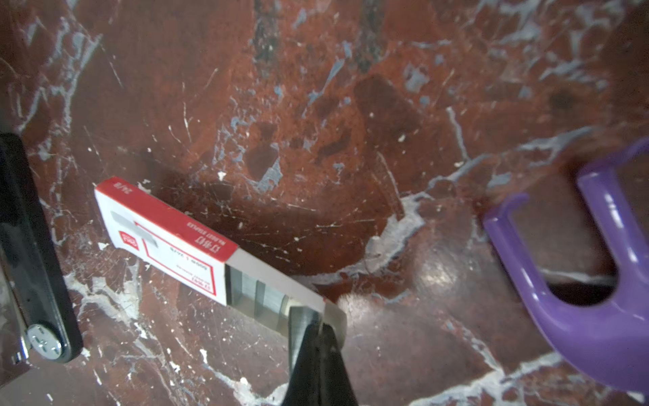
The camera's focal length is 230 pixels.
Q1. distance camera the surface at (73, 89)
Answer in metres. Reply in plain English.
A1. Relative to the camera, the surface at (73, 89) sits at a depth of 0.121 m.

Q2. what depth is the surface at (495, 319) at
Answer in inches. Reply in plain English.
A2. The surface at (495, 319) sits 3.9 in from the camera.

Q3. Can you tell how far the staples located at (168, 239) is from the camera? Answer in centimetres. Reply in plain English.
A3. The staples located at (168, 239) sits 10.0 cm from the camera.

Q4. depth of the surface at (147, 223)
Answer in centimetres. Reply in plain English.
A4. Looking through the camera, the surface at (147, 223) is about 10.1 cm away.

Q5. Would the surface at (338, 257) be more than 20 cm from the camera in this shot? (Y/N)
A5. N

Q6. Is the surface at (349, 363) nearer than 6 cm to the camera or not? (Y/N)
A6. N

